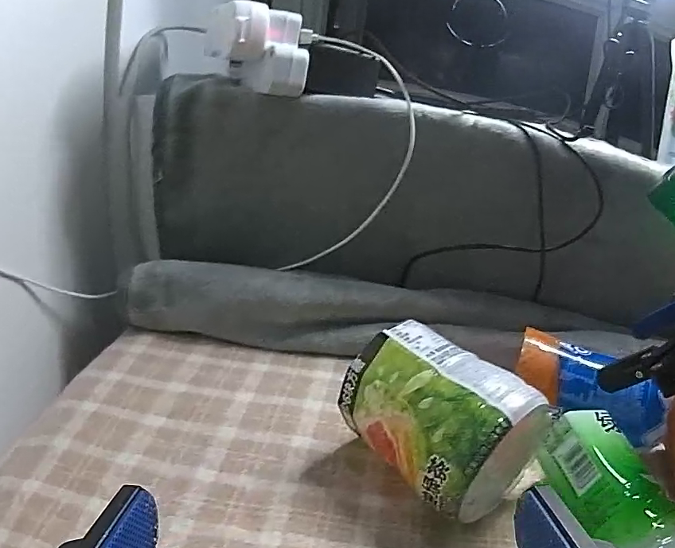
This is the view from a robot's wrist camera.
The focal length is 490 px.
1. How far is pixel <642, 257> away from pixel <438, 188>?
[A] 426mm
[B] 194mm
[B] 194mm
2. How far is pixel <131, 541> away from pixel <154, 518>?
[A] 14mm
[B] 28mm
[A] 14mm
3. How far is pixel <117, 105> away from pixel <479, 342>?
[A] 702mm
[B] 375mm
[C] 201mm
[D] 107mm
[B] 375mm
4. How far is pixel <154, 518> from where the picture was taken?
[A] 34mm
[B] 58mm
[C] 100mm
[C] 100mm
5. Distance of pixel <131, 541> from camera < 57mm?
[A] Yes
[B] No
[B] No
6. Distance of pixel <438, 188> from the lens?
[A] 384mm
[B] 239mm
[A] 384mm
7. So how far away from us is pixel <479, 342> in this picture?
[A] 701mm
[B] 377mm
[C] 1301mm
[B] 377mm
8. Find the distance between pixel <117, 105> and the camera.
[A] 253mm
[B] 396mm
[B] 396mm
